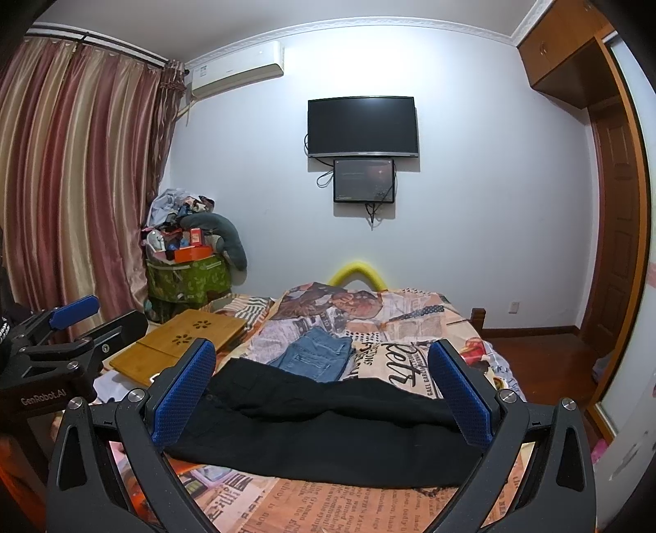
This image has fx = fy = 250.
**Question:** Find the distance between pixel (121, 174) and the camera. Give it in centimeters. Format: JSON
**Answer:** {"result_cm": 137.6}

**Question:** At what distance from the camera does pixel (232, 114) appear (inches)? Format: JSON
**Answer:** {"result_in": 65.9}

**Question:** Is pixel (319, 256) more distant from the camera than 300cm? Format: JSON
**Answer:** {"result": false}

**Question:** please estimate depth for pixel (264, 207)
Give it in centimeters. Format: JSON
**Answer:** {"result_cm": 179.8}

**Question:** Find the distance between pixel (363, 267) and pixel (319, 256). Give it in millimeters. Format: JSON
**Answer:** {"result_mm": 317}

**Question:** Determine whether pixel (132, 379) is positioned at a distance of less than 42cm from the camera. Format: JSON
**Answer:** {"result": false}

